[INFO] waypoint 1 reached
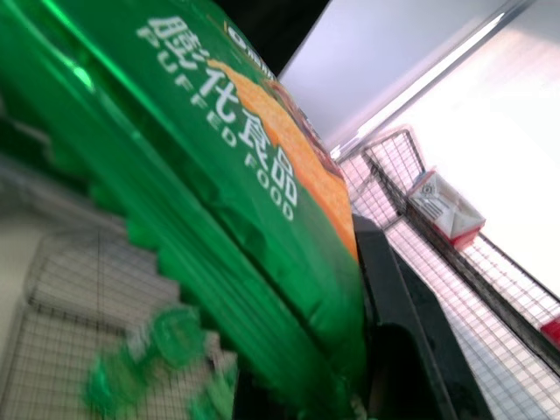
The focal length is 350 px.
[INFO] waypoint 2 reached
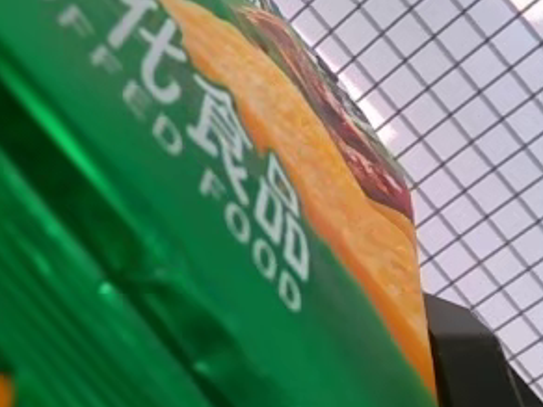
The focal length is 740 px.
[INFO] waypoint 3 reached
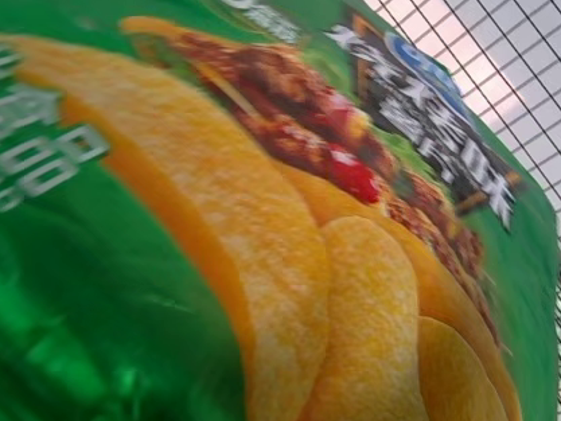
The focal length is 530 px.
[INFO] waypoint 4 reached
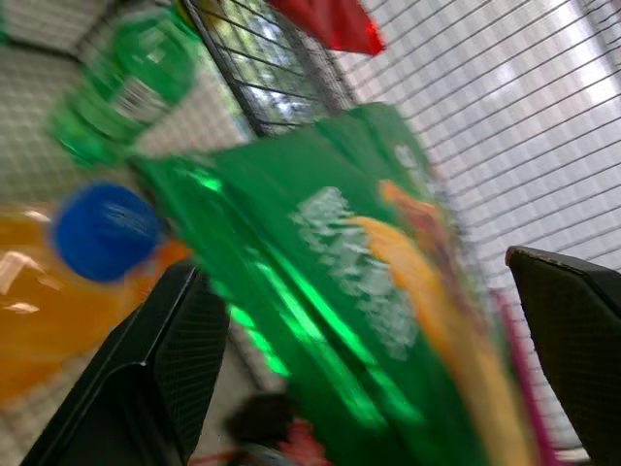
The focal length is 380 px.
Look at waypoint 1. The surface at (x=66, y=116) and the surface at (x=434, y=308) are 6.8 cm apart.
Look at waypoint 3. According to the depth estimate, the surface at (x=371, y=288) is 9.4 cm from the camera.
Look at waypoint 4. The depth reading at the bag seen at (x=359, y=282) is 7.8 cm.
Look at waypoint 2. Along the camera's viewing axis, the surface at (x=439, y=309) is 8.3 cm out.
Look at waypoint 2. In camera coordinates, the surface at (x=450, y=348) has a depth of 7.4 cm.
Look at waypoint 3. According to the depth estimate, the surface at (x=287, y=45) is 13.0 cm from the camera.
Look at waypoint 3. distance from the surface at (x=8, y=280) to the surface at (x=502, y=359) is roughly 9.7 cm
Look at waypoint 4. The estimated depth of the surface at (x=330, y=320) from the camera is 6.8 cm.
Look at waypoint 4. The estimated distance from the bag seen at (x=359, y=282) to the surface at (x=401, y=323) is 1.4 cm.
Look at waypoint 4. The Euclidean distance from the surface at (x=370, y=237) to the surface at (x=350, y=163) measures 2.7 cm.
